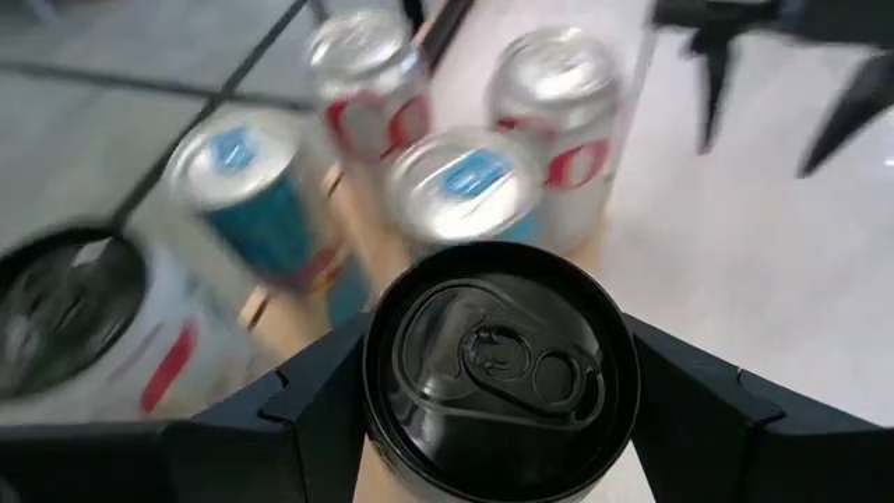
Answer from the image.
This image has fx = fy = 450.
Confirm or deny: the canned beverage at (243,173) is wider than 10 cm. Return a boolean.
false
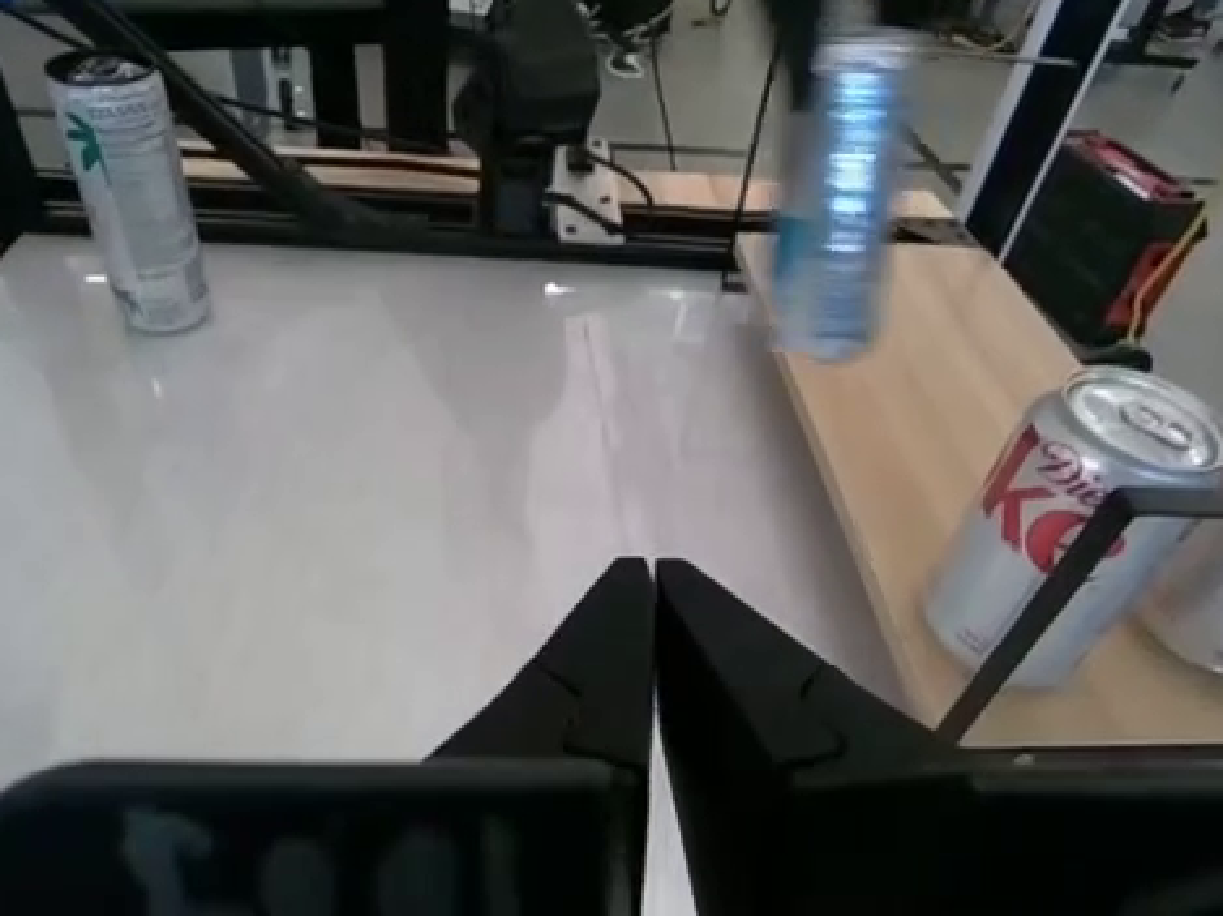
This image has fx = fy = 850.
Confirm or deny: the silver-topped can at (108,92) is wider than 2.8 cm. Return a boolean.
true
